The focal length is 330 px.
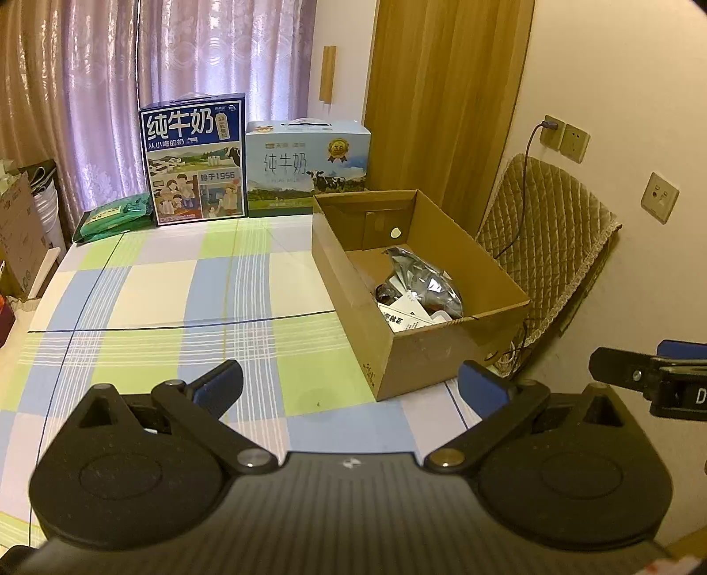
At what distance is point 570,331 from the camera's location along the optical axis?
792 mm

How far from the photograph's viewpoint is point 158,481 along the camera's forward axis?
0.150 ft

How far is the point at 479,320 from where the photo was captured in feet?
1.20

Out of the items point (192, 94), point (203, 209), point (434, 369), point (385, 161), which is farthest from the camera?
point (192, 94)

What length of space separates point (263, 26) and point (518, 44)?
1085mm

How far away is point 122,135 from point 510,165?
166.8cm

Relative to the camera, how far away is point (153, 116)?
0.51m

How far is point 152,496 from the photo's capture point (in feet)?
0.14

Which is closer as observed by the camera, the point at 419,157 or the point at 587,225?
the point at 587,225

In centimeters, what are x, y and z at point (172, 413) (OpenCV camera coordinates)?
(-4.6, 3.4, 7.2)

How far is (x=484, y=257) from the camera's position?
0.47 m

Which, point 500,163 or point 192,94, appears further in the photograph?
point 192,94

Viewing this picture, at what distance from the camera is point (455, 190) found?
1013 mm

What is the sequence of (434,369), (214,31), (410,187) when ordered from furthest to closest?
(214,31) > (410,187) > (434,369)

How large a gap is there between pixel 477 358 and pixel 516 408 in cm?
38.4

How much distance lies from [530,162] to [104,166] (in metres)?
1.86

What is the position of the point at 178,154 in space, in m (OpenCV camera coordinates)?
(-0.362, -0.269, 0.585)

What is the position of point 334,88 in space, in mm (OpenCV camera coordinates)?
(-60, -670, 1001)

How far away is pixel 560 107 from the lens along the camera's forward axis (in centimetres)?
69.5

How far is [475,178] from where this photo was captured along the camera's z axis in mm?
1007

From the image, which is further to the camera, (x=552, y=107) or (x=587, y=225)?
(x=552, y=107)

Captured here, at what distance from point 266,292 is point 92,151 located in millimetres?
1492

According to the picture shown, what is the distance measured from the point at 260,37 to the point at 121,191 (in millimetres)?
1049
